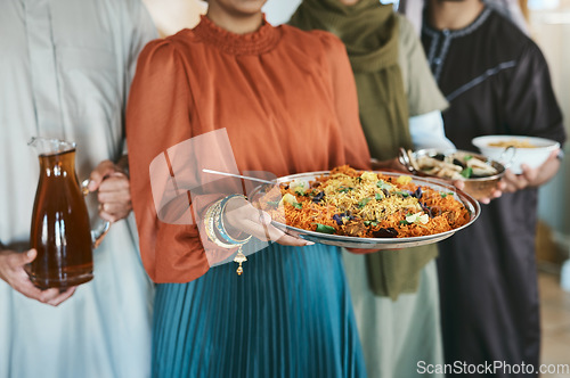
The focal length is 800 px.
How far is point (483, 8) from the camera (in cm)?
190.7
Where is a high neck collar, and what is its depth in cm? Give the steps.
Pixel: (238, 40)
Edges: (194, 32), (278, 41)
Span in the image = sqrt((278 - 194)^2 + (41 - 32)^2) = 84 px
Physical span: about 14.9 cm
Distance from the camera = focal length * physical span / span in the image = 800 * 14.9 / 84 = 141.9 cm
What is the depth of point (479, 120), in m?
1.882
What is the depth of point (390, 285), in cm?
170.3
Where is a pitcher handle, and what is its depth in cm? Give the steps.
Pixel: (105, 226)
Edges: (84, 180), (100, 243)
Span in the image = sqrt((100 - 84)^2 + (243 - 180)^2) = 65 px
Physical span: about 11.4 cm
Distance from the camera = focal length * physical span / span in the image = 800 * 11.4 / 65 = 140.3 cm
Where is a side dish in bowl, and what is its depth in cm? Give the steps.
Pixel: (456, 169)
Edges: (400, 155), (499, 179)
Span in the image = sqrt((499 - 400)^2 + (179 - 155)^2) = 102 px
Physical span: about 19.3 cm
Distance from the camera = focal length * physical span / span in the image = 800 * 19.3 / 102 = 151.4 cm
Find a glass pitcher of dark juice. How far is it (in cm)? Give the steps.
Pixel: (60, 220)
Edges: (55, 139), (64, 288)
Span in the image = sqrt((64 - 55)^2 + (288 - 139)^2) = 149 px
Physical span: about 24.9 cm
Distance from the camera = focal length * physical span / span in the image = 800 * 24.9 / 149 = 133.7 cm
